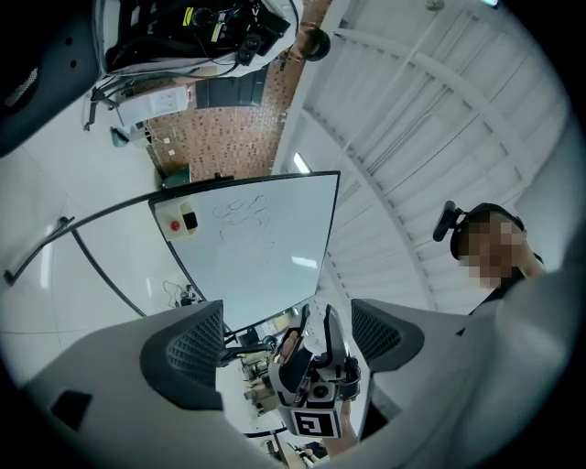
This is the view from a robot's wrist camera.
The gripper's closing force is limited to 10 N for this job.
Find the distance between point column 407, row 147 and the camera. Report lengths in m. Tell me briefly.
Answer: 1.12 meters, roughly.
What distance is point column 314, row 343 from the camera at, in m? Tell me briefly.
Answer: Close to 4.46 meters.
Distance, the box at column 179, row 220 to the board at column 256, row 246, in m? Tell me briefly.
Answer: About 0.39 meters.
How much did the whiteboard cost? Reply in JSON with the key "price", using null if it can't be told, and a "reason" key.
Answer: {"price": null, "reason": "The photo does not show what the whiteboard cost."}
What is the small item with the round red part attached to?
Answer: It is on the surface of the whiteboard.
Hey, which is nearer the camera, the board at column 256, row 246 or the box at column 179, row 220? Answer in a sentence.
Answer: That's the box.
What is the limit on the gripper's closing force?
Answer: 10 N
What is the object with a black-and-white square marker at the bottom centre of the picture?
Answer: It looks like a gripper device with two jaws.
